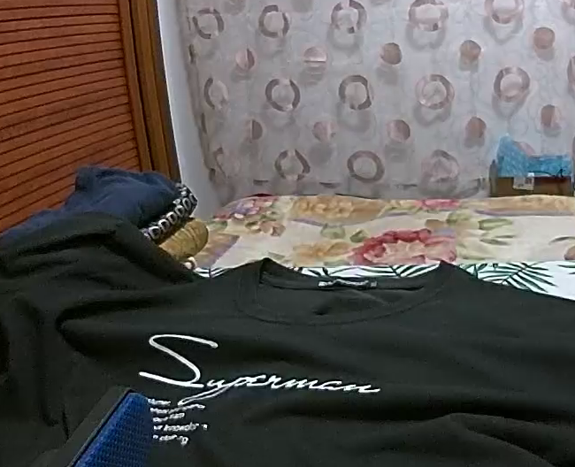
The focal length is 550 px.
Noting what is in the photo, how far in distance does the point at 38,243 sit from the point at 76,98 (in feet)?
2.84

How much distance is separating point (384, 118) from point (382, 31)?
0.37 m

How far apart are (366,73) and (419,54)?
239 millimetres

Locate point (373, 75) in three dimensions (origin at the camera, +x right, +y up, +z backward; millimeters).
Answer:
(346, 658, -2221)

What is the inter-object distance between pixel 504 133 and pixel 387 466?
199.6 centimetres

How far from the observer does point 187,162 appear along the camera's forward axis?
2.66 metres

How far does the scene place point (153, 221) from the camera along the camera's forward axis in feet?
2.61

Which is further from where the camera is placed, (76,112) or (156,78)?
(156,78)

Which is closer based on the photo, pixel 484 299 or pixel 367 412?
pixel 367 412

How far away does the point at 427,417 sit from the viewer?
368mm

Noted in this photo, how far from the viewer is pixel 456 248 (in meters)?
1.25

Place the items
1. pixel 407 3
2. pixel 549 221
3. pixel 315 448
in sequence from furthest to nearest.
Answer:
pixel 407 3
pixel 549 221
pixel 315 448

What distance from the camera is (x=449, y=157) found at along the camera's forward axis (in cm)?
220.6

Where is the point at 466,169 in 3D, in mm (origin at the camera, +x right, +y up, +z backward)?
(734, 268, -2192)

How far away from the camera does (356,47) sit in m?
2.21

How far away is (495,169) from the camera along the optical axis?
2.06m

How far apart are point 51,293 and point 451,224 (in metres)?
1.09

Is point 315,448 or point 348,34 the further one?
point 348,34

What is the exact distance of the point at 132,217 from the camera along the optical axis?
2.430ft

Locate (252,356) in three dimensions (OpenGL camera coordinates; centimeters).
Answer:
(-3.2, -10.7, -47.6)

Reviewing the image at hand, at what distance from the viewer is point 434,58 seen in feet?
6.88

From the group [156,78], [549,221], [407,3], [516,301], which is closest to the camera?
[516,301]

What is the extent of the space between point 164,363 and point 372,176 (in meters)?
1.97
